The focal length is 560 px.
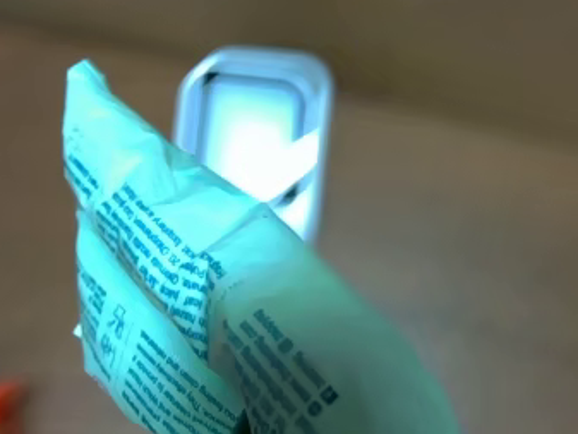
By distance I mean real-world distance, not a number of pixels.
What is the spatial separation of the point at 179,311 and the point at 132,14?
389mm

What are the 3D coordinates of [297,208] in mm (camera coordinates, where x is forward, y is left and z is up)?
(348, -6, 5)

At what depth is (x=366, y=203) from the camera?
0.418m

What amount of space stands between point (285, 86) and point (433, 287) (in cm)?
17.4

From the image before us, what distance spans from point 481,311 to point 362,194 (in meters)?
0.120

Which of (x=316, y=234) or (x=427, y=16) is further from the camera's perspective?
(x=316, y=234)

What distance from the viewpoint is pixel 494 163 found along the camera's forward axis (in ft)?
1.427

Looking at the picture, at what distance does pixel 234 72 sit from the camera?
0.352m

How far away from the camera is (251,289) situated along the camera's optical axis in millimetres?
87

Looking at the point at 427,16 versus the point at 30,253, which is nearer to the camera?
the point at 427,16

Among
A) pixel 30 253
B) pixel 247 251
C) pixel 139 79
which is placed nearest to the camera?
pixel 247 251

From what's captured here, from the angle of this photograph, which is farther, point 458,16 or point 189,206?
point 458,16

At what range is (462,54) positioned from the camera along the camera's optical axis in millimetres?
386

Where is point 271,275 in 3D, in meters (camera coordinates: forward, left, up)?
(0.089, 0.003, -0.009)

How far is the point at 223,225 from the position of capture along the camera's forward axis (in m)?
0.098

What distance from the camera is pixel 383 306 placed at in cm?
38.7

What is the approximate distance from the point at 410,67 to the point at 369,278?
0.158m

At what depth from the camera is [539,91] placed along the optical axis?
400 mm

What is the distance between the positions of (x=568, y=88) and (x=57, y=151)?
0.378 m

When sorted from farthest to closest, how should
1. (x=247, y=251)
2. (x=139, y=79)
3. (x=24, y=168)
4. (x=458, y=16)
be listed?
(x=139, y=79)
(x=24, y=168)
(x=458, y=16)
(x=247, y=251)

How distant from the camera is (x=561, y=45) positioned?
0.358 meters

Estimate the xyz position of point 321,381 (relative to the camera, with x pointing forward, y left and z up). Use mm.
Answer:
(76, -5, -23)

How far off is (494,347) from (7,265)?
0.344 meters
